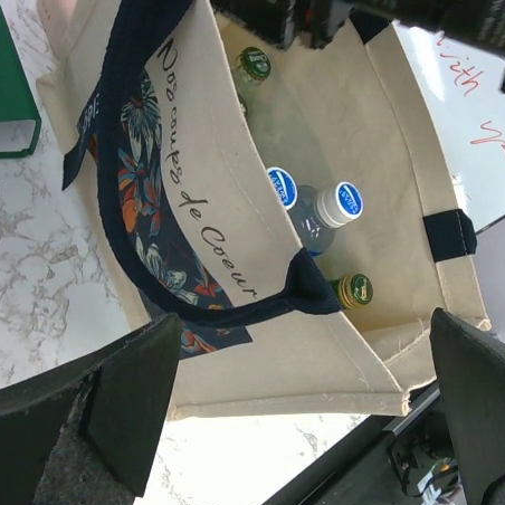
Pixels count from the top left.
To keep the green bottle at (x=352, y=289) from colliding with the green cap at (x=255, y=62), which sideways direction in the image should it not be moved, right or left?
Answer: left
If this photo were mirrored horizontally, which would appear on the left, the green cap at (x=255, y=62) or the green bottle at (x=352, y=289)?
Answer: the green bottle
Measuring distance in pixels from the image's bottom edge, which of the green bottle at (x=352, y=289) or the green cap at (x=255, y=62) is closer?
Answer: the green bottle
